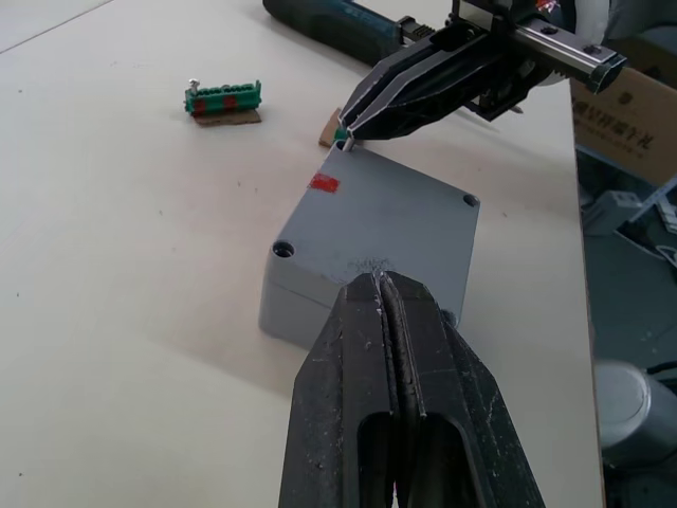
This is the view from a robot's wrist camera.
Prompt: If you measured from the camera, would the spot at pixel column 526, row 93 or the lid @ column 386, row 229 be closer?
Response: The lid @ column 386, row 229.

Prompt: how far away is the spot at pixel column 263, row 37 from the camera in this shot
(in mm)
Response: 350 mm.

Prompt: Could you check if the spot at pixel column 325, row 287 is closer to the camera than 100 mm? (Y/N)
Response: N.

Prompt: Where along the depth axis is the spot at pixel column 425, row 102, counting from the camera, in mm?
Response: 175 mm.

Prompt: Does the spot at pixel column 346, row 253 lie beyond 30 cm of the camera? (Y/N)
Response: N.

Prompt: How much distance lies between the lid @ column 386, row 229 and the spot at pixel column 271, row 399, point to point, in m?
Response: 0.085 m.

